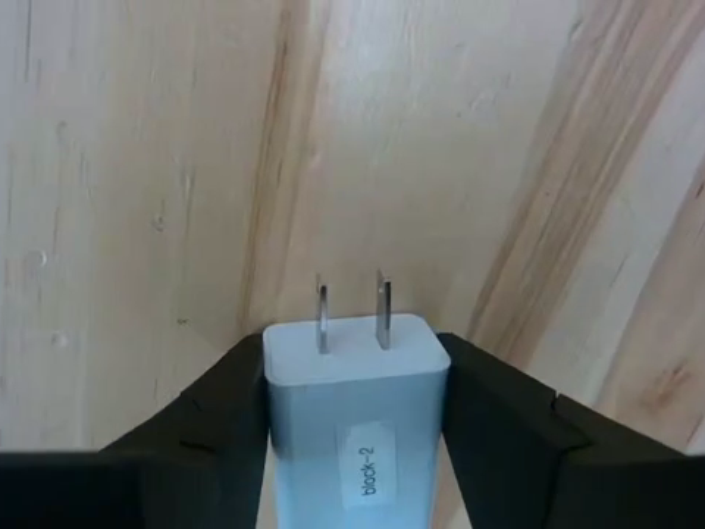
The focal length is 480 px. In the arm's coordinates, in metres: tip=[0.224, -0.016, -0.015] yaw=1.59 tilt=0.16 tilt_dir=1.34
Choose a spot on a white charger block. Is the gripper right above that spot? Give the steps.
White charger block: at (357, 396)
Where the gripper would land: (358, 352)
Error right in the picture: about -0.006 m
Error up in the picture: about 0.007 m (as if seen from straight overhead; perspective puts the point's pixel below the landing spot)
Picture right, in the arm's axes = (cos(yaw), sin(yaw)) = (cos(1.59), sin(1.59)) = (-0.019, 1.000)
Picture up, in the arm's axes = (-sin(yaw), cos(yaw)) = (-1.000, -0.019)
Move = error right * picture right + error up * picture up = -0.006 * (-0.019, 1.000) + 0.007 * (-1.000, -0.019) = (-0.007, -0.006) m
New position = tip + move = (0.224, -0.016) + (-0.007, -0.006) = (0.217, -0.022) m
Distance to move = sqrt((-0.007)^2 + (-0.006)^2) = 0.009 m
Lined up (within 0.02 m)? 0.009 < 0.02, so yes
